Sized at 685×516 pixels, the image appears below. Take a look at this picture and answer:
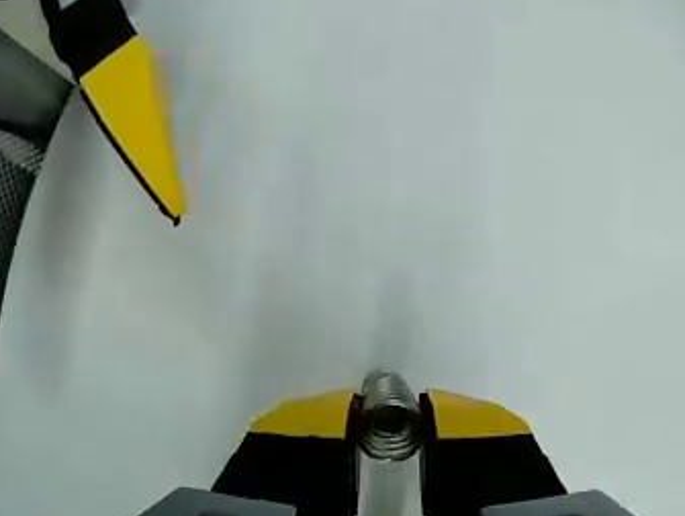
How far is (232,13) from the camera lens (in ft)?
0.694

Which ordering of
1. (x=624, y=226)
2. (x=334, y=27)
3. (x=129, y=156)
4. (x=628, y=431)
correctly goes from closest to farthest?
(x=129, y=156) < (x=628, y=431) < (x=624, y=226) < (x=334, y=27)

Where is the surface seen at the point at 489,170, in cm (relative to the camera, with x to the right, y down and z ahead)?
(6.6, -3.8, 18.4)

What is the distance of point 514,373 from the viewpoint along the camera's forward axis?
0.163 meters

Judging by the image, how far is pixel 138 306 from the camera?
0.571 ft

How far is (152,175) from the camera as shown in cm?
10.2

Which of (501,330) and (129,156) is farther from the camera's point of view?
(501,330)

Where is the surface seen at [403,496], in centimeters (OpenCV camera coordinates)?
(2.2, 9.6, 15.3)

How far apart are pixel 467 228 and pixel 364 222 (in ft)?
0.143

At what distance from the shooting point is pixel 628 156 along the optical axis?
0.185 metres

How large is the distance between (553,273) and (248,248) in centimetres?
13.1

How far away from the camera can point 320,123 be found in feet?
0.629

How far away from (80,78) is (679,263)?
25.6cm

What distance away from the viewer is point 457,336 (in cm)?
16.8

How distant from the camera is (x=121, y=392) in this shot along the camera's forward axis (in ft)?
0.543

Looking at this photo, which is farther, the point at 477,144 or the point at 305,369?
the point at 477,144

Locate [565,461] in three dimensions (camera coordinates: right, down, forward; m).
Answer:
(0.092, 0.090, 0.153)

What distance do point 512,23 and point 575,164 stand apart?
92mm

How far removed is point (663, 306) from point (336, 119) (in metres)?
0.182

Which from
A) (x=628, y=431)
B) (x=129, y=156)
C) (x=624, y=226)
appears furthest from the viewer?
(x=624, y=226)

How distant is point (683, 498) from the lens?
0.141 m

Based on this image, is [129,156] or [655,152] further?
[655,152]

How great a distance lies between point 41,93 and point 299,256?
17.9 cm
